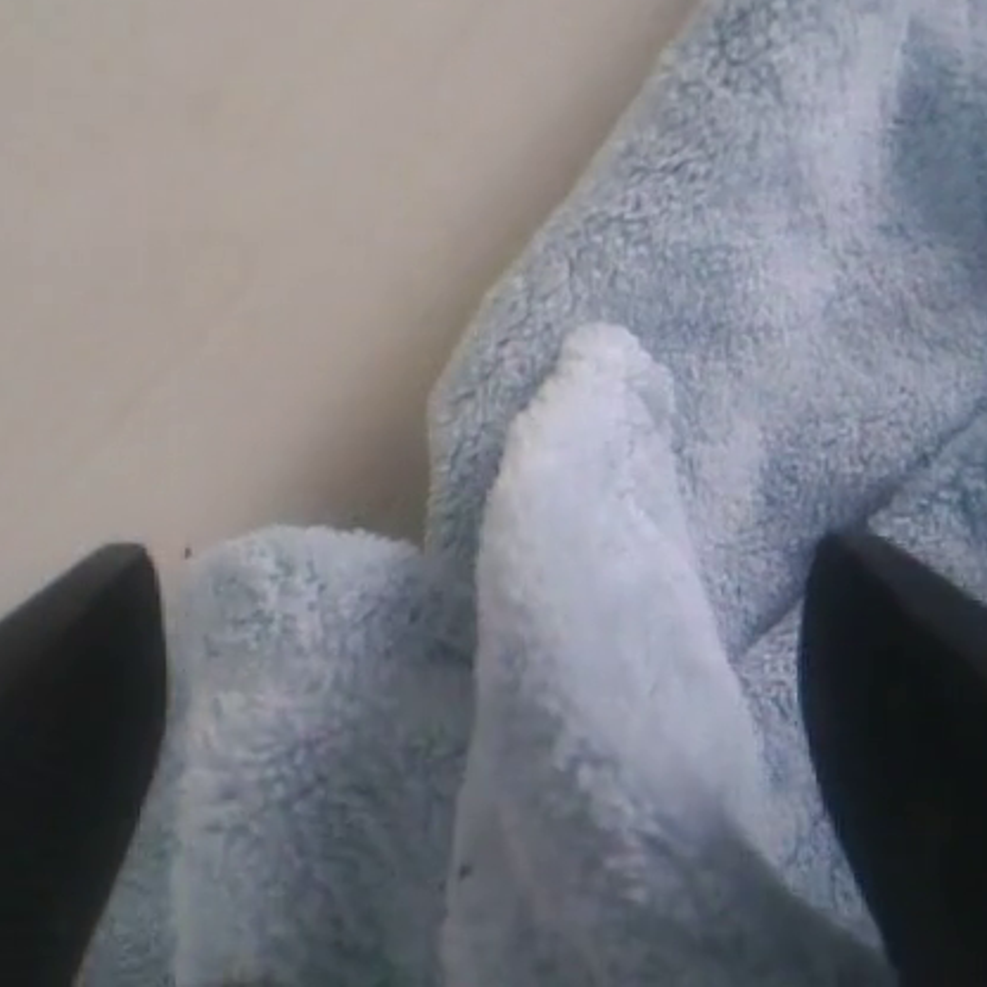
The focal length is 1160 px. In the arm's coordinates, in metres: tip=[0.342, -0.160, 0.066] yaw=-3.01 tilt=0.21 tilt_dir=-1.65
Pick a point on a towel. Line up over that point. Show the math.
Towel: at (893, 269)
Going straight down, the gripper lands at: (472, 482)
Offset right in the picture ≈ 0.065 m
Offset up in the picture ≈ 0.037 m
Picture right, in the arm's axes = (cos(yaw), sin(yaw)) = (cos(-3.01), sin(-3.01)) = (-0.991, -0.131)
Picture up, in the arm's axes = (-sin(yaw), cos(yaw)) = (0.131, -0.991)
Move = offset right × picture right + offset up × picture up = 0.065 × (-0.991, -0.131) + 0.037 × (0.131, -0.991) = (-0.060, -0.045) m
Goal = tip + move = (0.342, -0.160) + (-0.060, -0.045) = (0.282, -0.205) m
Length of the move = √((-0.060)² + (-0.045)²) = 0.075 m
Lined up already (within 0.02 m)? 0.075 ≥ 0.02, so no
